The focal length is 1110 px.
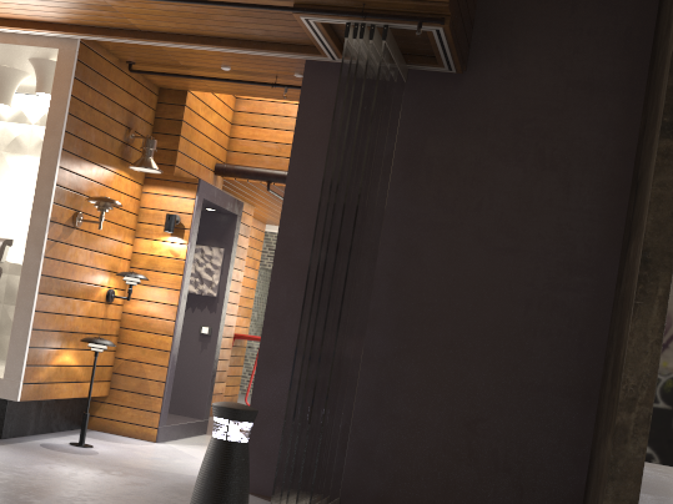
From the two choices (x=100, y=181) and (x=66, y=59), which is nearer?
(x=66, y=59)

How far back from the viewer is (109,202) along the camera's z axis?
26.9 feet

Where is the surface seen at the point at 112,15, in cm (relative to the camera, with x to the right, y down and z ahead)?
(-151, -160, 743)

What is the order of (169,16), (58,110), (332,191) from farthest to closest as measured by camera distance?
1. (58,110)
2. (169,16)
3. (332,191)

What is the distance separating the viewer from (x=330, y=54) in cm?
739

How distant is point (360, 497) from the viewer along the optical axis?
24.4 feet

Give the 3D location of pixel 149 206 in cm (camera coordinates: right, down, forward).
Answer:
(-164, -40, 959)

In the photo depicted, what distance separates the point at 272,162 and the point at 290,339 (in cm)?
359

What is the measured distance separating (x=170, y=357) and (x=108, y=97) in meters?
2.29

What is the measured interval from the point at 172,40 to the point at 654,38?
10.4 ft

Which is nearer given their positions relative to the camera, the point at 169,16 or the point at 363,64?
the point at 363,64

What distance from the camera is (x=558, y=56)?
7.49 metres

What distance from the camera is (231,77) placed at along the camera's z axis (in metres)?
8.84

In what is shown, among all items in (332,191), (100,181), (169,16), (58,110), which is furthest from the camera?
(100,181)

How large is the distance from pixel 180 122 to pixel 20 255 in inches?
73.4

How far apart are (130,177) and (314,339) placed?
11.6 feet

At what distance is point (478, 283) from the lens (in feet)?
24.4

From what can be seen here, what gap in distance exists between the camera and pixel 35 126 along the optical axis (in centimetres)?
983

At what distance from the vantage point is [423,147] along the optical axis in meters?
7.59

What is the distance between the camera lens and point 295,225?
25.3 ft

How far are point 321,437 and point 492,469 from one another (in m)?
1.50

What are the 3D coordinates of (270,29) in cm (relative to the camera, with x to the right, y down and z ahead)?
(-43, -145, 723)
